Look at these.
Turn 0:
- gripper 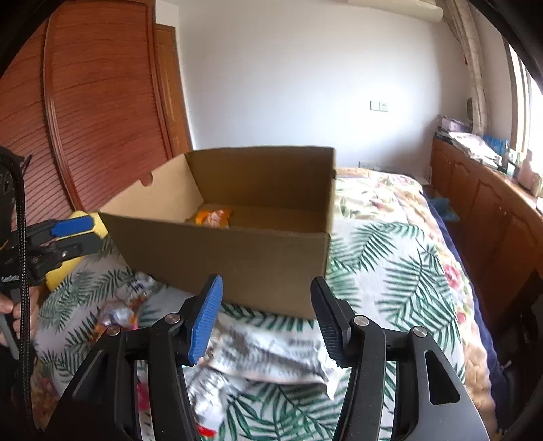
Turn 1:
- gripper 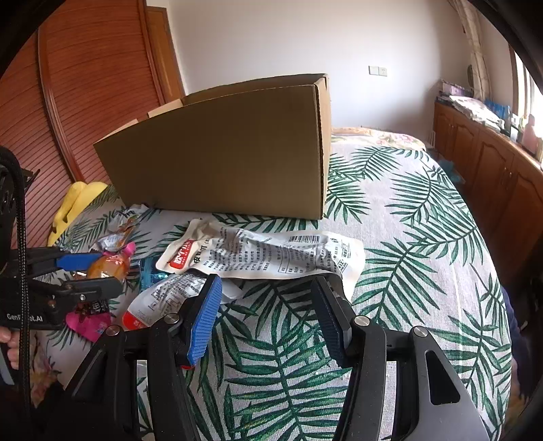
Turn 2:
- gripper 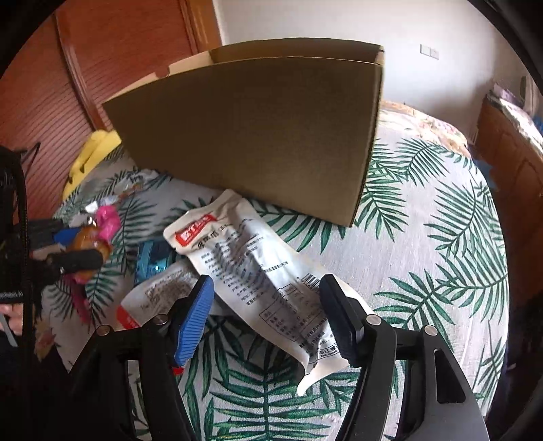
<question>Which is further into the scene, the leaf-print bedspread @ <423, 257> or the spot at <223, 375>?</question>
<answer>leaf-print bedspread @ <423, 257></answer>
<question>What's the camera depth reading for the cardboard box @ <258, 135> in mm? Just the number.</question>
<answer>124</answer>
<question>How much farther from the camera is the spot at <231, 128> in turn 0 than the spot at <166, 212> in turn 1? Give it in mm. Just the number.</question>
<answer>1693</answer>
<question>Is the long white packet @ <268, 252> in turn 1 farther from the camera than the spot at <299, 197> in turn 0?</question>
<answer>Nope</answer>
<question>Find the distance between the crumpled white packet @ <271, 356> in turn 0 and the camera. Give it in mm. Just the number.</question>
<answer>164</answer>
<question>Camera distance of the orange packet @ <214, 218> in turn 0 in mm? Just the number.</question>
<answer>366</answer>
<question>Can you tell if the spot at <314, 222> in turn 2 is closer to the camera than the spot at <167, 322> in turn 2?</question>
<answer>Nope</answer>
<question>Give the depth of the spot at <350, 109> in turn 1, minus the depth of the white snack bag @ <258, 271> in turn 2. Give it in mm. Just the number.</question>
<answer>1458</answer>
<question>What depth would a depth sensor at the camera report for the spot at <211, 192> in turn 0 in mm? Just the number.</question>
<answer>432</answer>
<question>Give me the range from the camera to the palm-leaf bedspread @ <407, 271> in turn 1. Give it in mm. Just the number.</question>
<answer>134</answer>
